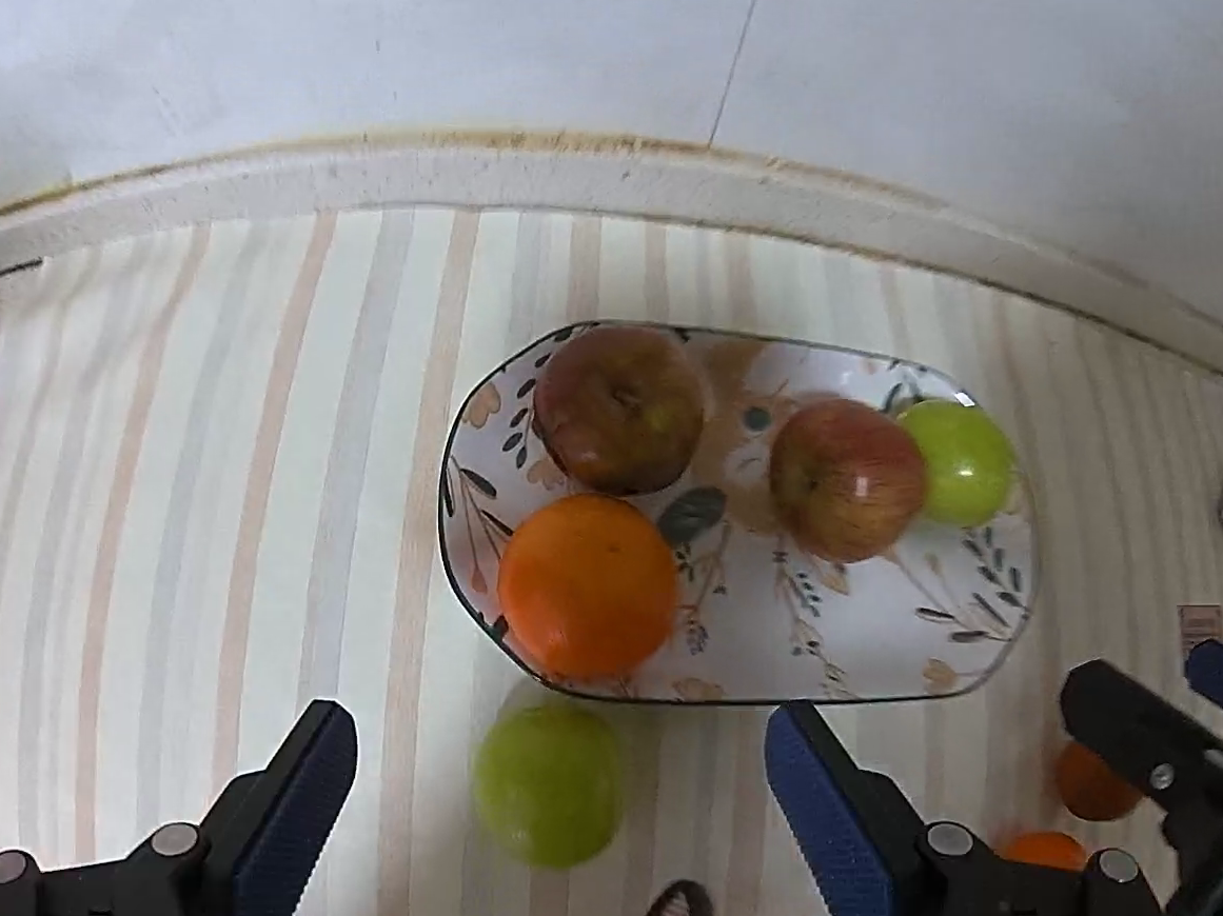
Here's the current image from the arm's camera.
Q: Is the brownish apple at 619,409 to the right of the green apple at 965,463 or to the left of it, in the image?
[A] left [B] right
A: A
Q: If the floral oval plate at 923,651 were picked up and set down at the brownish apple at 619,409, which way would it have moved across the image: left or right?
[A] right [B] left
A: B
Q: Relative to the brownish apple at 619,409, which way is the red apple at 846,479 in the photo: right or left?
[A] right [B] left
A: A
Q: Up or down in the image: which way must the floral oval plate at 923,651 move to reach the brownish apple at 619,409?
[A] up [B] down
A: A
